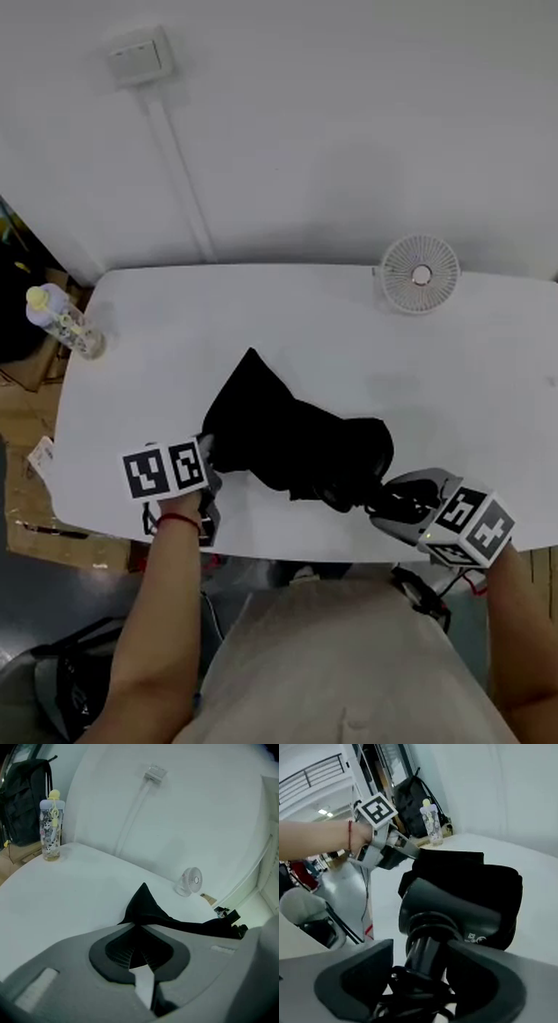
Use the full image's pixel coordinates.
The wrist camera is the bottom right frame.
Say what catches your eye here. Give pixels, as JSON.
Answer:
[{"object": "hair dryer", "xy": [459, 907]}]

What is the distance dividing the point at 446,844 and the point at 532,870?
0.444 metres

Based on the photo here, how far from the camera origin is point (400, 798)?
768 mm

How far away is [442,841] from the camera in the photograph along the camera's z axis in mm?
706

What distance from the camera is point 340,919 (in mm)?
875

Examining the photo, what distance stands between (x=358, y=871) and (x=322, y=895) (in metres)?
1.011

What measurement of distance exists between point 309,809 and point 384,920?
222.75 inches

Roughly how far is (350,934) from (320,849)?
0.828 metres

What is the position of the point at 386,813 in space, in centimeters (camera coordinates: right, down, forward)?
(-6.8, -15.0, 25.7)

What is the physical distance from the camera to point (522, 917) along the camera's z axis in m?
0.230

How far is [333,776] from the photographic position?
3.127 metres

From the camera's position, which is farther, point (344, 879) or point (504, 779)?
point (344, 879)

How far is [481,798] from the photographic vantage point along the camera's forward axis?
1.808 feet

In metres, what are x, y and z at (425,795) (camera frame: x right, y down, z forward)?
(0.046, -0.594, 0.790)

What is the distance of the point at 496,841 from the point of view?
0.559 m

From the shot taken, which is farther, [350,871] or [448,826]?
[350,871]

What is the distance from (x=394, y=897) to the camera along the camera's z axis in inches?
17.01
